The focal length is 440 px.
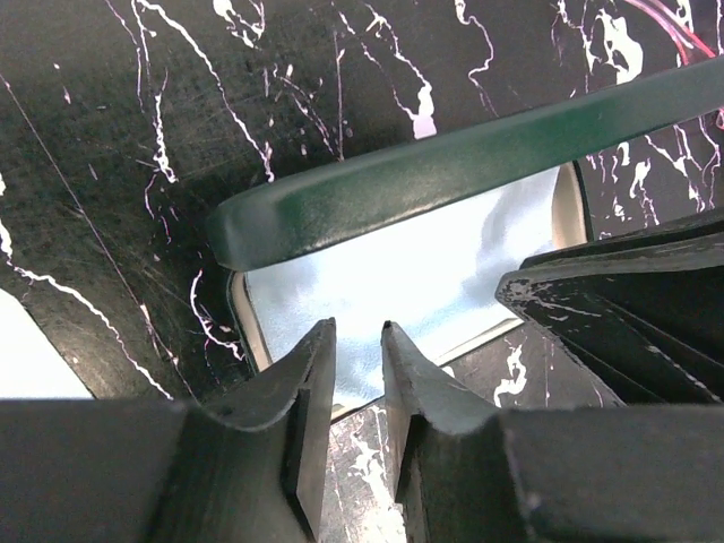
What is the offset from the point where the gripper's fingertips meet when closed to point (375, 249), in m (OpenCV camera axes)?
(0.006, -0.029, 0.020)

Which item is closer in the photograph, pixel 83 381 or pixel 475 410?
pixel 475 410

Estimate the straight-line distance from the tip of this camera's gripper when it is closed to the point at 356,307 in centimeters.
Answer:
2.1

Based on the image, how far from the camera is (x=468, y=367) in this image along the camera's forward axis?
0.661 ft

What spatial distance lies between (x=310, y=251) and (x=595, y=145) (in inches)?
2.89

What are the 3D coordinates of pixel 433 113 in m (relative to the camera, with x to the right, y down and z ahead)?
(0.029, -0.067, 0.181)

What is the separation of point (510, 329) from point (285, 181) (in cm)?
15.8

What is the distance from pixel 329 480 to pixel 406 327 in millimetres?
69

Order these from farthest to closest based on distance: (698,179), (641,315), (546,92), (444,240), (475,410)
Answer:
1. (698,179)
2. (546,92)
3. (444,240)
4. (641,315)
5. (475,410)

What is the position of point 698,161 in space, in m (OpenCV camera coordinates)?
(0.197, -0.067, 0.257)

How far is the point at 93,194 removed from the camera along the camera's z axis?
13.5cm

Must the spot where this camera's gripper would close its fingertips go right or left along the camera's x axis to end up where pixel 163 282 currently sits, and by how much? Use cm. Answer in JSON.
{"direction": "left", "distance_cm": 6.4}

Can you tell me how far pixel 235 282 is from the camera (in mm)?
149

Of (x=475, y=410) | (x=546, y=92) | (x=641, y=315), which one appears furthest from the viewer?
(x=546, y=92)

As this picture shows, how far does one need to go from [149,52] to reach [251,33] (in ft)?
0.110

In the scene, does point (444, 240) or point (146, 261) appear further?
point (444, 240)

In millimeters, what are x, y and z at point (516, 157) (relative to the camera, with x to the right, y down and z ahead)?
(33, -25, 94)

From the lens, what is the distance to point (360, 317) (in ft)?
0.556

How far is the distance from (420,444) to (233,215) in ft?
0.167

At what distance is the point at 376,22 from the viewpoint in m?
0.167

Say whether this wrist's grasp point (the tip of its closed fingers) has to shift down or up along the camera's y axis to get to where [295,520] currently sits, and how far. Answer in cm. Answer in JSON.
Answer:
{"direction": "down", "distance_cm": 2.1}

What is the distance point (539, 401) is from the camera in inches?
8.75

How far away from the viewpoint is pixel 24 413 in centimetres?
3.3

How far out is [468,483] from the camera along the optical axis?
0.162 feet

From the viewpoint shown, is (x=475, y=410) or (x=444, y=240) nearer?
(x=475, y=410)

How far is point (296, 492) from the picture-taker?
7.0 centimetres

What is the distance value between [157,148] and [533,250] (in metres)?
0.159
